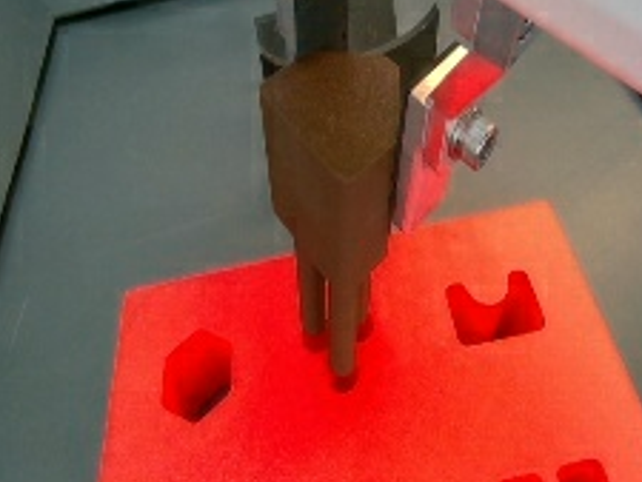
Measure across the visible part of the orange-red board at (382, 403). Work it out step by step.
True size ≈ 23.1 cm
Endpoints: (112, 403), (640, 403)
Size in the image = 640 − 112 = 528 px
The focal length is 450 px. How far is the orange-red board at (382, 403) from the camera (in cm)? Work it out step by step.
Depth = focal length × true size / size in the image = 450 × 23.1 / 528 = 19.7 cm
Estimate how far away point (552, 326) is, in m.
0.206
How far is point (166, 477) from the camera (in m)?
0.186
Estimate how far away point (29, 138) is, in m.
0.380
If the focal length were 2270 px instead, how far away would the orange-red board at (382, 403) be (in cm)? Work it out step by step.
Depth = focal length × true size / size in the image = 2270 × 23.1 / 528 = 99.3 cm
